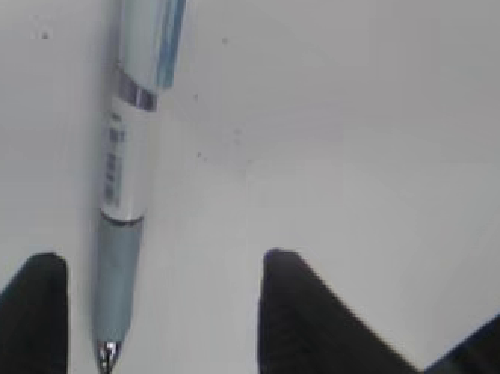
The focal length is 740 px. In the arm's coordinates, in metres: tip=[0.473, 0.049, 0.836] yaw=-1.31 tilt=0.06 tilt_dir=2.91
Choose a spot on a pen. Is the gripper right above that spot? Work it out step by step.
Pen: pixel (136, 91)
Going straight down, the gripper lands at: (170, 112)
Gap right in the image ≈ -0.008 m
Gap up in the image ≈ 0.009 m
Image right, in the arm's axes = (cos(yaw), sin(yaw)) = (cos(-1.31), sin(-1.31)) = (0.258, -0.966)
Image up, in the arm's axes = (-sin(yaw), cos(yaw)) = (0.966, 0.258)
Move = gap right × image right + gap up × image up = -0.008 × (0.258, -0.966) + 0.009 × (0.966, 0.258) = (0.007, 0.010) m
Target = tip + move = (0.473, 0.049) + (0.007, 0.010) = (0.480, 0.059) m
Length of the move = √(0.007² + 0.010²) = 0.012 m
Lined up (within 0.02 m)? 0.012 < 0.02, so yes
